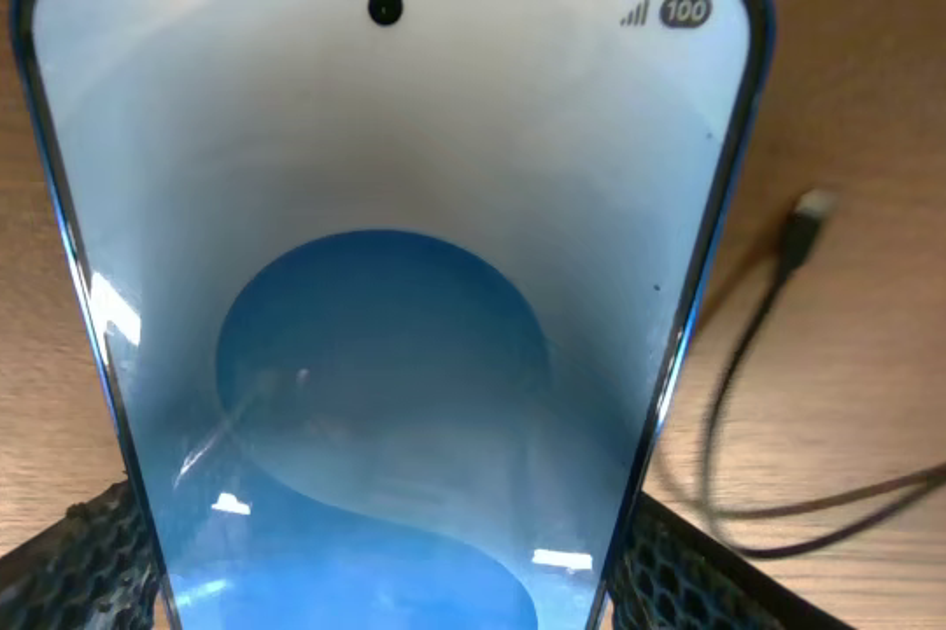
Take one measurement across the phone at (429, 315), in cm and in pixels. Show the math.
Actual span ≈ 7.9 cm
Edges: (84, 315), (692, 315)
Span in the image = 692 - 84 = 608 px
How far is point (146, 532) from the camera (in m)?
0.090
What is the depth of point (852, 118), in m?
0.191
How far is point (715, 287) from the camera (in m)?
0.206
